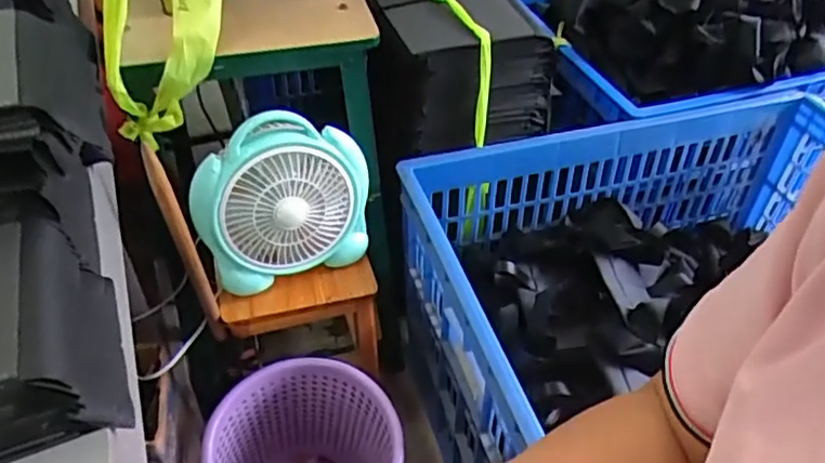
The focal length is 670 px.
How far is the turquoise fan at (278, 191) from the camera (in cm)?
92.6
